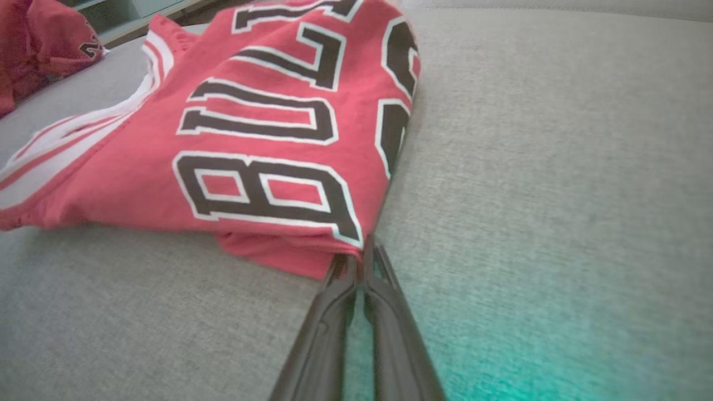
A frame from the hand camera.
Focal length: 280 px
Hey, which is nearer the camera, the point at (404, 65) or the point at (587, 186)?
point at (587, 186)

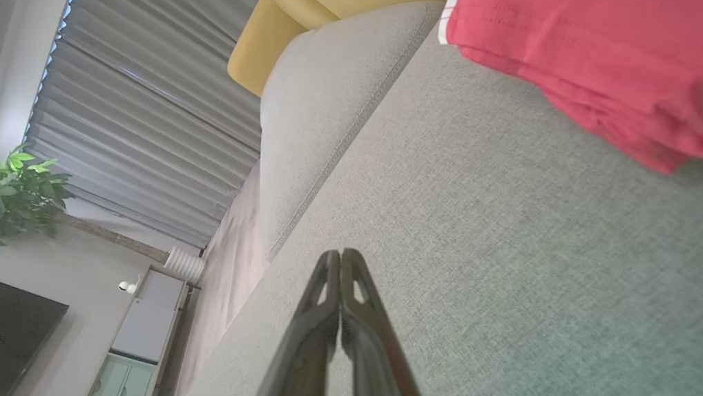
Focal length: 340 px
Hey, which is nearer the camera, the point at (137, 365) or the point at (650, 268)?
point at (650, 268)

